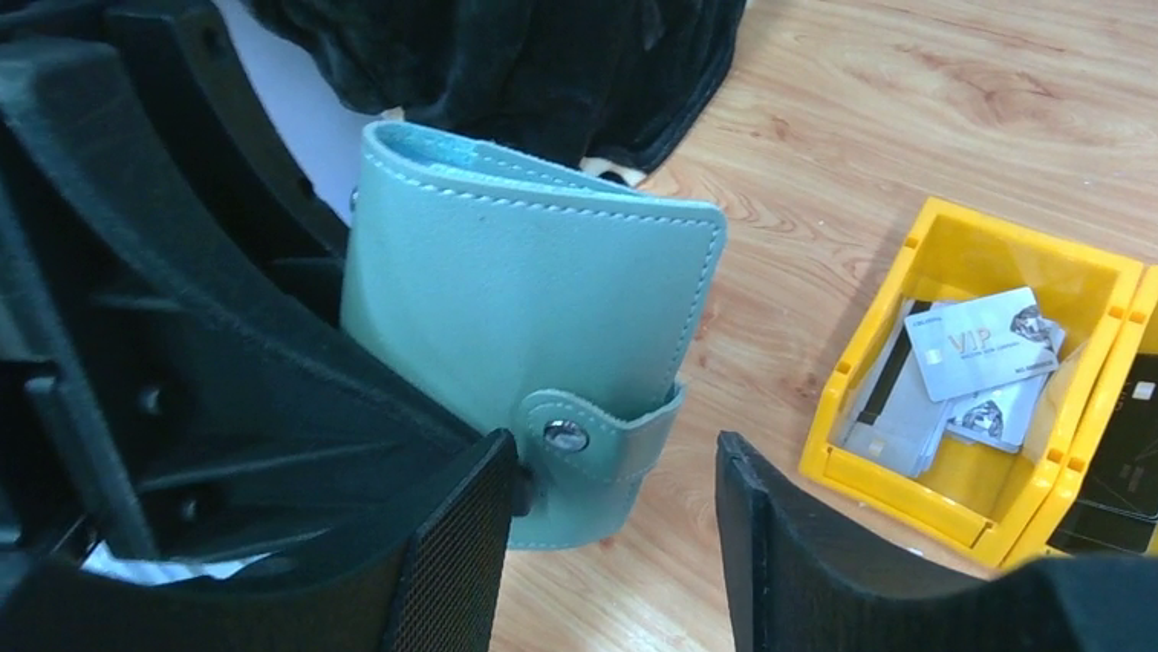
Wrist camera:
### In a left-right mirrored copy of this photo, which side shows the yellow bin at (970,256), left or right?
left

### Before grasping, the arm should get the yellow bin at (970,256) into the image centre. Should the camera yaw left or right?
right

